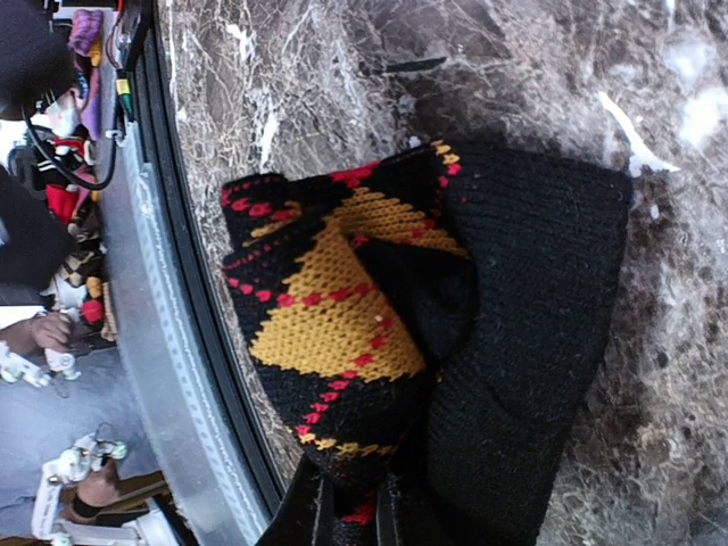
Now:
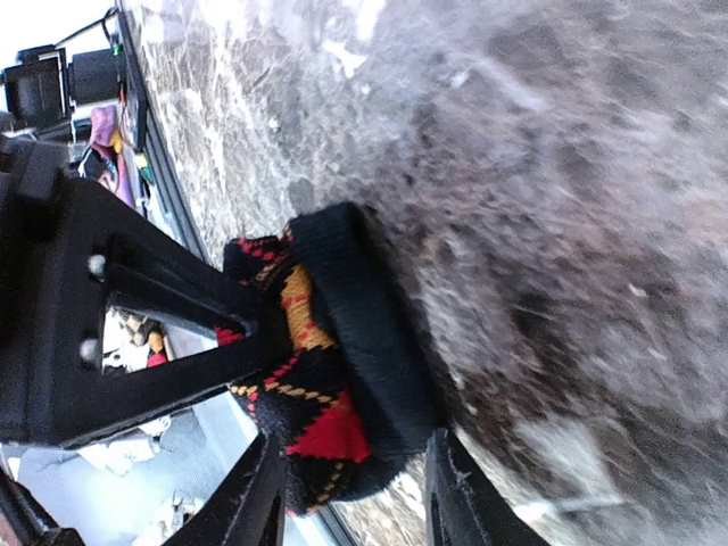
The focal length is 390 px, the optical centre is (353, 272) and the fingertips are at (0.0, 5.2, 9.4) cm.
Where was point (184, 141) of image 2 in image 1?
[203, 88]
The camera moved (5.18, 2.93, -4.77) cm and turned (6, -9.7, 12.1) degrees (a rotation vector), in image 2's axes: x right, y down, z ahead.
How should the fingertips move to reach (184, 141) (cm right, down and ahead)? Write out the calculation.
Same point in image 1: (203, 88)
Lens distortion: significant, but it mostly cancels in the depth
Without the rotation = (203, 88) rotated by (-6, 9.7, -12.1) degrees = (251, 169)
Parallax in x = 251 - 184 = 67 px
Pixels from centre = 251 - 353 = -102 px
Depth = (focal length · move right - pixels from centre · move ahead) / parallax = (390 · 5.18 - (-102) · (-4.77)) / 67 = (2020.2 - 486.54) / 67 = 1533.66 / 67 = 22.9 cm
Right of the camera ≈ -11.0 cm
Down from the camera ≈ -8.5 cm
Offset = (right, down, depth) - fingertips = (-11.0, -8.5, 22.9) - (0.0, 5.2, 9.4) = (-11.0, -13.7, 13.5) cm
Between the fingers? no
